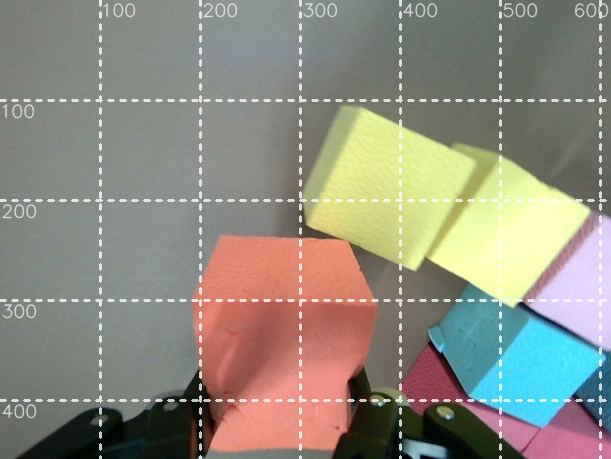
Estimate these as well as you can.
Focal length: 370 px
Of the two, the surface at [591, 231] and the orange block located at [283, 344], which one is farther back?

surface at [591, 231]

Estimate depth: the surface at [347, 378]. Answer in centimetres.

12.8

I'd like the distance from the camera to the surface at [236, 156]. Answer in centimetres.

22.5

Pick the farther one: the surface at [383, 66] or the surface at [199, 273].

surface at [199, 273]

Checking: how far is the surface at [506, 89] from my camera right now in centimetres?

21.9

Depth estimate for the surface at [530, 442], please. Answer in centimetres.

23.1

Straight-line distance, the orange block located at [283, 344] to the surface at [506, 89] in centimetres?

20.1

